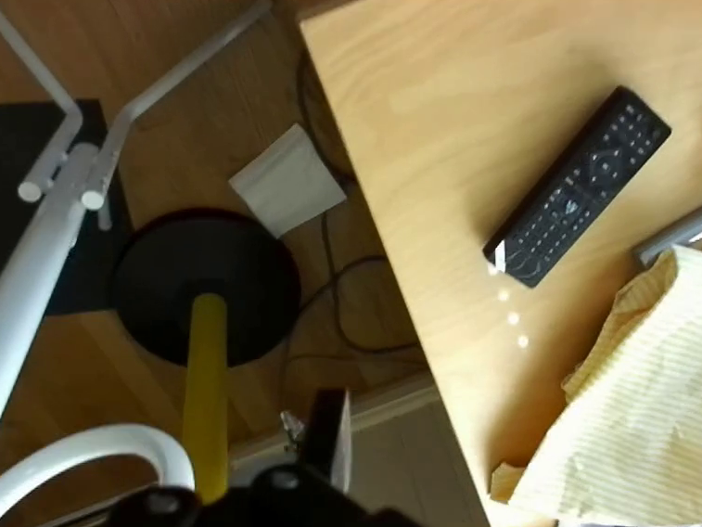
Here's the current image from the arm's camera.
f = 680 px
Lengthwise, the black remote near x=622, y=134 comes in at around 0.158 metres.
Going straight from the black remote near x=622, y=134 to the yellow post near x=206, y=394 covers 0.809 metres.
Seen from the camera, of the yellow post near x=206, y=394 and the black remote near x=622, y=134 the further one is the yellow post.
